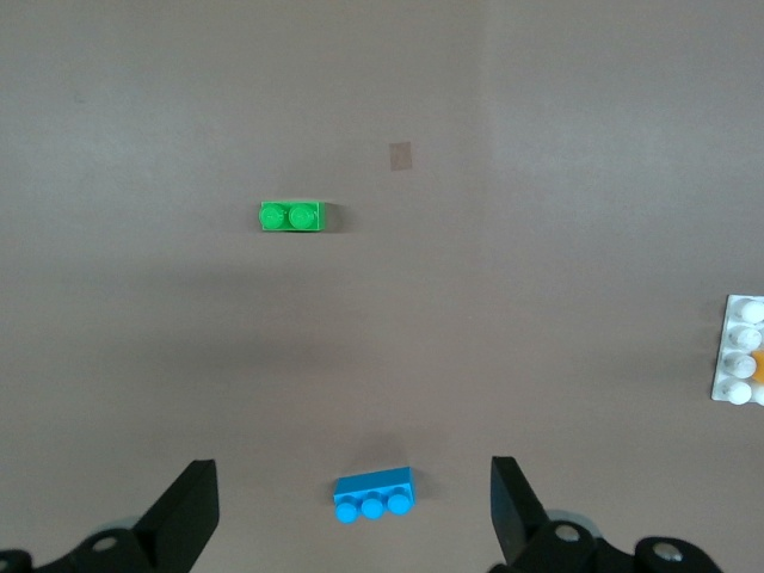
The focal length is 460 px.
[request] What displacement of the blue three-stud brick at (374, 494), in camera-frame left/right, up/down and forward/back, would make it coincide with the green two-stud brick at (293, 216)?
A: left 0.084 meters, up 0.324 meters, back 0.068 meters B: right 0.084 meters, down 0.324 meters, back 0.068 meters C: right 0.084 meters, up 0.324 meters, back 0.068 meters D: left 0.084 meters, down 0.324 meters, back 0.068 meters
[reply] A
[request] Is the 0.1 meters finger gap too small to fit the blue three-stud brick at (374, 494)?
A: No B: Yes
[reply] A
